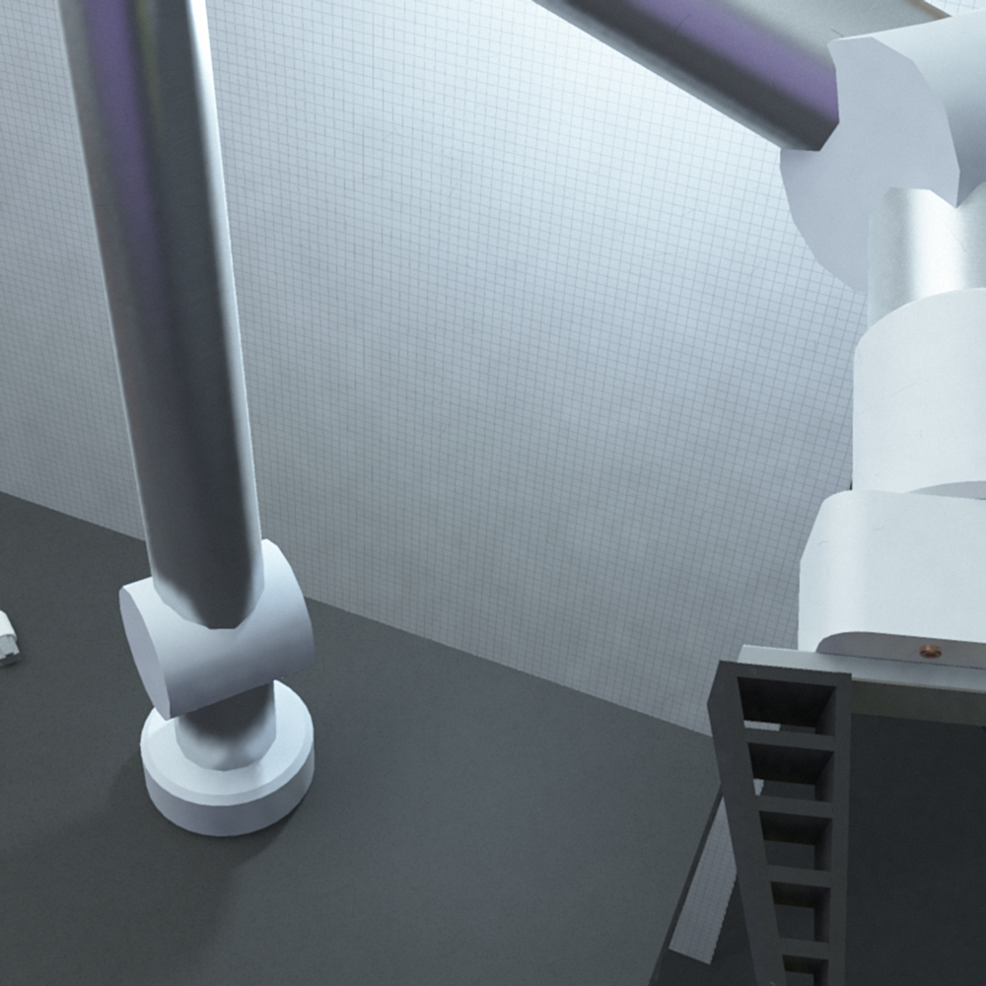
> Report the depth value at the point at (119, 662).
[A] 175.3 cm
[B] 21.6 cm
[C] 87.3 cm
[D] 43.5 cm
C
> Work out how far the point at (583, 836) is from the camera's viewpoint.
[A] 158.3 cm
[B] 79.8 cm
[C] 20.3 cm
[D] 40.2 cm
B
> distance from the point at (860, 574) to the point at (795, 153)?
[A] 6.8 cm
[B] 15.0 cm
[C] 22.3 cm
[D] 10.1 cm
B
> Not the pixel distance, the real one: how far is the point at (119, 662) from the point at (325, 105)?
[A] 21.2 cm
[B] 68.7 cm
[C] 46.4 cm
[D] 31.4 cm
C
> Determine whether the point at (373, 679) is positioned farther from the camera than the point at (860, 574).
[A] No
[B] Yes
B
